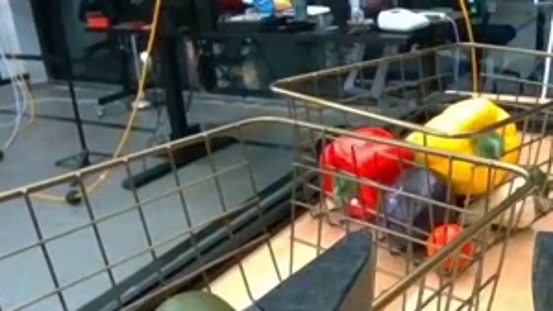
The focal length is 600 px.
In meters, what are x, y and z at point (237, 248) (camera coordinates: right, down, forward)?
(-0.028, 0.074, 0.495)

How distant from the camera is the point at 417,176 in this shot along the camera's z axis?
462mm

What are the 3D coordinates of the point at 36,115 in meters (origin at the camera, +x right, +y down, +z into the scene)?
(-1.533, -0.262, 4.318)

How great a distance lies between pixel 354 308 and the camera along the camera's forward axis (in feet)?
0.26

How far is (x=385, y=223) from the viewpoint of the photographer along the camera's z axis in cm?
47.4

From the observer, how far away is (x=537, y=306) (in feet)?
0.32

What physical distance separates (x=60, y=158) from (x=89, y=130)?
1.425 feet

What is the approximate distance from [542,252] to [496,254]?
380 mm

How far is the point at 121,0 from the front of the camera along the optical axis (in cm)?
256.6

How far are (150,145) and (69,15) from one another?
53.26 inches

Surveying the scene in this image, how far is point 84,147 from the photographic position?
3.52 meters

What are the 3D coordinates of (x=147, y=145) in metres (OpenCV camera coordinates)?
(-0.669, -0.055, 3.425)

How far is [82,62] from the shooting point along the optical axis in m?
4.34

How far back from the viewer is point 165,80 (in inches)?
117.35

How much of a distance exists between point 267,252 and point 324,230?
0.06m

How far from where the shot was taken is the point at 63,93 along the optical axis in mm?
4574
